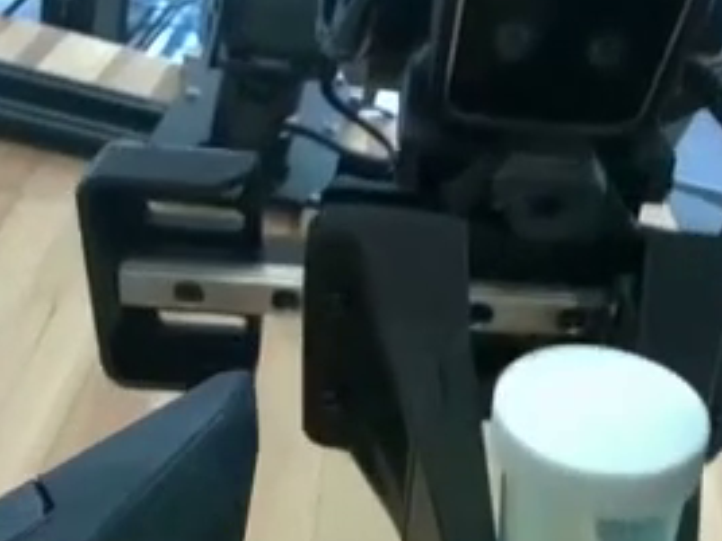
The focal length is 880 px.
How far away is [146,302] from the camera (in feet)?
0.620

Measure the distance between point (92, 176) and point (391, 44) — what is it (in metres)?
0.145

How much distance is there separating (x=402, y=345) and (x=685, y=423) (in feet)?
0.190

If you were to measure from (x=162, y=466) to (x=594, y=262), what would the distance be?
0.130m

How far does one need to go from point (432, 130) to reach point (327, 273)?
42 mm

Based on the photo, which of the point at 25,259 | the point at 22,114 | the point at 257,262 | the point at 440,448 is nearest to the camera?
the point at 440,448

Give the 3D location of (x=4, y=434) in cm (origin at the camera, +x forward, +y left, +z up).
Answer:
(40.1, 15.9, -7.4)

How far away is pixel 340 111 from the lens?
0.638m

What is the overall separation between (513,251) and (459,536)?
0.074 m

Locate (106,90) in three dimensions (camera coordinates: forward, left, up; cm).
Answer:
(64.4, 18.4, 13.2)

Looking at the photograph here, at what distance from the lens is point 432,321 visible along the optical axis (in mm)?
155

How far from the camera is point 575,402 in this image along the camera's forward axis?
0.108 m

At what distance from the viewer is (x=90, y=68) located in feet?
2.300

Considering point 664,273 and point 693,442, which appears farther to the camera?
point 664,273

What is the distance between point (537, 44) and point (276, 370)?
33.4cm

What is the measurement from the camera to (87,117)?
0.624 meters

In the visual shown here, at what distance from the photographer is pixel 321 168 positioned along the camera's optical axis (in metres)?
0.612

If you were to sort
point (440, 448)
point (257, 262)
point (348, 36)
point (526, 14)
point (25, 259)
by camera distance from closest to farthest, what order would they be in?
point (440, 448) < point (526, 14) < point (257, 262) < point (348, 36) < point (25, 259)

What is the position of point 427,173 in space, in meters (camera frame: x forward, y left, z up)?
(0.190, -0.015, 0.021)

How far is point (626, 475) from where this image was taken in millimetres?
97

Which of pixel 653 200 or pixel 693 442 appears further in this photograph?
pixel 653 200

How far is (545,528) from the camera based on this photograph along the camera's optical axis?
10.5cm

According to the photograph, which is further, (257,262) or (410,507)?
(257,262)
